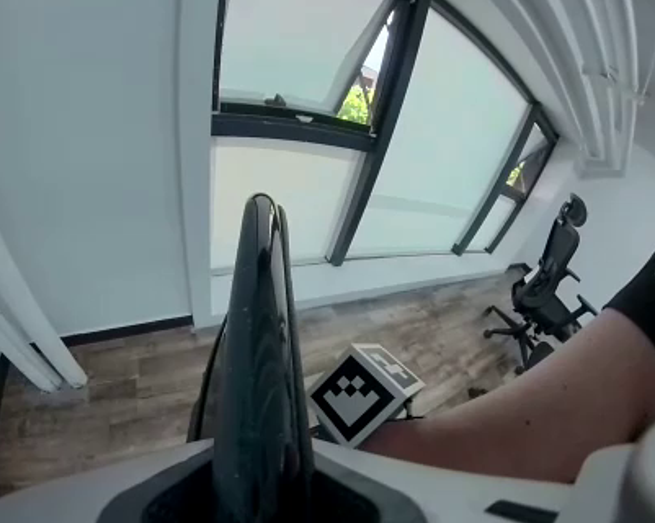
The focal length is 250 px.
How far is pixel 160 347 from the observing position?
3.142ft

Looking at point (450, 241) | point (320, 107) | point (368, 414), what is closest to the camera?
point (368, 414)

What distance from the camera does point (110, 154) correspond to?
55.3 cm

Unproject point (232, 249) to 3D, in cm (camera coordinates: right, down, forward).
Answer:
(-55.0, -8.8, 140.0)

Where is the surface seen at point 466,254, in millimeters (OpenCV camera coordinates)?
(1722, -142, 3096)

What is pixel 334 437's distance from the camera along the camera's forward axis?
0.170 meters

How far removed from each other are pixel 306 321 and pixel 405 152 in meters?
1.267

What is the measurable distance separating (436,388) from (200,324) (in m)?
1.419

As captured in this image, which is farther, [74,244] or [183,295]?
[183,295]

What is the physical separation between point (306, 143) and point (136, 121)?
842mm

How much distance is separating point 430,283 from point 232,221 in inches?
69.14

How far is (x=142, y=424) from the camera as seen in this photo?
647 mm

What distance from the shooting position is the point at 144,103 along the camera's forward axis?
0.547 m

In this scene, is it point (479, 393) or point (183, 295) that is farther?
point (479, 393)

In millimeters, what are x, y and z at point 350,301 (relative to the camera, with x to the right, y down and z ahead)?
(160, 267, 1699)

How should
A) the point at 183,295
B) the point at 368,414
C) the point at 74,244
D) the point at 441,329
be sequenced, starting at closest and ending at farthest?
1. the point at 368,414
2. the point at 74,244
3. the point at 183,295
4. the point at 441,329

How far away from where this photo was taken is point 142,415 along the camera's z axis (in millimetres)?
674

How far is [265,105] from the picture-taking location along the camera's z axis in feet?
3.299

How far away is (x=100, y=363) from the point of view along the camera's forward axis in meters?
0.755

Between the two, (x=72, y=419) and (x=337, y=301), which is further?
(x=337, y=301)

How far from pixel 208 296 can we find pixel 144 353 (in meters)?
0.436

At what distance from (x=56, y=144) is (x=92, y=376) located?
977 mm

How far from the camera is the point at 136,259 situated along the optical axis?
770 mm
